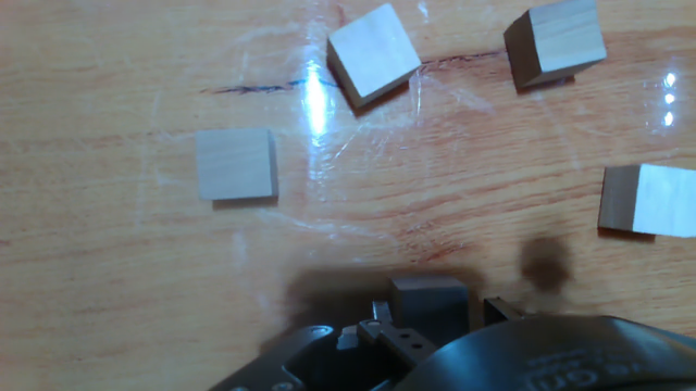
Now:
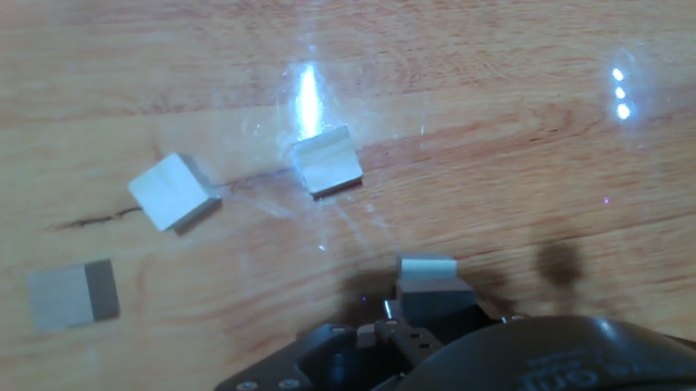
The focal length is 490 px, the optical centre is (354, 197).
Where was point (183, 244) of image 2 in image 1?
[359, 128]
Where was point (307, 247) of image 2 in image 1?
[502, 147]
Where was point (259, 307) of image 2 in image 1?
[439, 213]
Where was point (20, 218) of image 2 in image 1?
[170, 75]
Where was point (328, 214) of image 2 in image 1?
[532, 112]
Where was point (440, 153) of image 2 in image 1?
[667, 55]
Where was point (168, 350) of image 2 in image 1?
[330, 251]
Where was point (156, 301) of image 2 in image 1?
[321, 192]
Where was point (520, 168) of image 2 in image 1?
out of view
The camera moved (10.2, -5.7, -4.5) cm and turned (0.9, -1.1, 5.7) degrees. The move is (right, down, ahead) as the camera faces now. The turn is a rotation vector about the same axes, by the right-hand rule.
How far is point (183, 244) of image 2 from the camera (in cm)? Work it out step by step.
In image 1: (359, 128)
Lens distortion: small
With the camera's turn undone = (359, 128) rotated by (-0.9, 1.1, -5.7) degrees = (362, 135)
Disparity in x = 362 - 183 = 179 px
Pixels from centre = 362 - 354 = 8 px
Depth = (focal length * move right - pixels from centre * move ahead) / disparity = (490 * 10.2 - 8 * (-4.5)) / 179 = (4998 - (-36)) / 179 = 5034 / 179 = 28.1 cm
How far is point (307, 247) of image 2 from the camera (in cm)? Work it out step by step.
In image 1: (502, 147)
Lens distortion: small
With the camera's turn undone = (502, 147) rotated by (-0.9, 1.1, -5.7) degrees = (507, 140)
Disparity in x = 507 - 307 = 200 px
Pixels from centre = 507 - 354 = 153 px
Depth = (focal length * move right - pixels from centre * move ahead) / disparity = (490 * 10.2 - 153 * (-4.5)) / 200 = (4998 - (-688.5)) / 200 = 5686.5 / 200 = 28.4 cm
